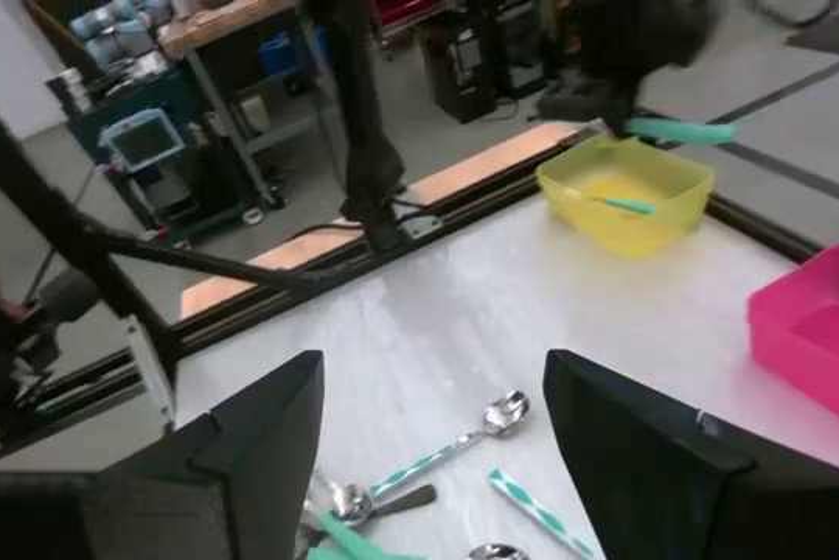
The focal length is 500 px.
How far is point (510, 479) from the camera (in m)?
0.442
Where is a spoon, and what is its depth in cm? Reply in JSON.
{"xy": [504, 413], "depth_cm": 48.7}
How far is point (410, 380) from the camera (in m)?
0.572
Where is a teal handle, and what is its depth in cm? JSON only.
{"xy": [690, 133], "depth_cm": 46.2}
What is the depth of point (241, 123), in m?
2.882
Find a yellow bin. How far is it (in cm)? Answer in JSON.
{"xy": [622, 170], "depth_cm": 69.5}
